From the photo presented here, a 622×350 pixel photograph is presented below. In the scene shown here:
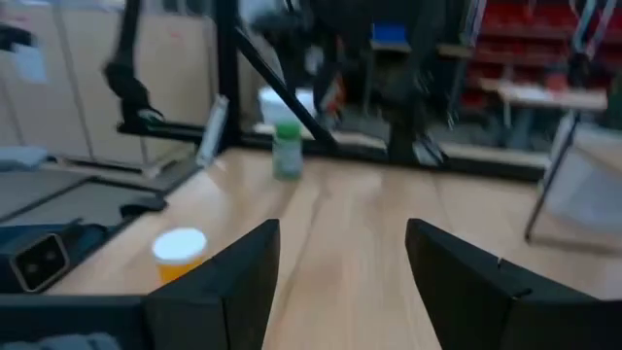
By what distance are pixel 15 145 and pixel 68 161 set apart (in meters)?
0.42

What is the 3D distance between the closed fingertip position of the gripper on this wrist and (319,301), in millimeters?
228

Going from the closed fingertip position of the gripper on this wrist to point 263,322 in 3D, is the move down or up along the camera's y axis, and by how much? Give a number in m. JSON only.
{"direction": "down", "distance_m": 0.020}

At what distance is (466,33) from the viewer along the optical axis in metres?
4.03

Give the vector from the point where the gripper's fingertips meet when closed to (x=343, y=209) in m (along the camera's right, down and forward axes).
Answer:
(0.037, 0.030, 0.369)

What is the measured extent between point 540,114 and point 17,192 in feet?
12.64

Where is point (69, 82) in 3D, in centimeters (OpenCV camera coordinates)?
(-164.6, -64.8, 211.3)

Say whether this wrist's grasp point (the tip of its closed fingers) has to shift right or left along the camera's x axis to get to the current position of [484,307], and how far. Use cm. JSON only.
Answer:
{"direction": "right", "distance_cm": 2.5}

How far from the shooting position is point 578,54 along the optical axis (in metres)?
3.92

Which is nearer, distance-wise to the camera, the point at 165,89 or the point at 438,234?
the point at 438,234

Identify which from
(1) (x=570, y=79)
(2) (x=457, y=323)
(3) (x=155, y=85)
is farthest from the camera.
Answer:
(1) (x=570, y=79)

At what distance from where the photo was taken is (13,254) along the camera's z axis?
275mm

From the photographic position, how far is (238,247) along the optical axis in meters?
0.08

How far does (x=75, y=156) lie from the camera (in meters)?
2.37

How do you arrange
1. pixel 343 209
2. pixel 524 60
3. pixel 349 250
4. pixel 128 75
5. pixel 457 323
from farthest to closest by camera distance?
pixel 524 60 > pixel 128 75 > pixel 343 209 > pixel 349 250 > pixel 457 323

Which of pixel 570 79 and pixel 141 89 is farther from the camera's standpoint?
pixel 570 79

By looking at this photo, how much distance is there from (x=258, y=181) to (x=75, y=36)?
219.8 centimetres

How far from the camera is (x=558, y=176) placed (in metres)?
0.49

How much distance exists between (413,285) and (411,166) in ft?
1.11

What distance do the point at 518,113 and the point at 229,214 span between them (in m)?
2.95

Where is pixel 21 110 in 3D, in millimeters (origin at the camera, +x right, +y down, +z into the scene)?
(-2105, -488, 2261)

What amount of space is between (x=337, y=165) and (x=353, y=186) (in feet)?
0.29

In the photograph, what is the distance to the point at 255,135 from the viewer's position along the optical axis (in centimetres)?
71.3

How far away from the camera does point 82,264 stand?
0.34 meters

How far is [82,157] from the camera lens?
2364 mm

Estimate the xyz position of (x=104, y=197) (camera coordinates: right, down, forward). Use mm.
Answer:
(-1361, 133, 2048)

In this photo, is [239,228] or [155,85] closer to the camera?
[239,228]
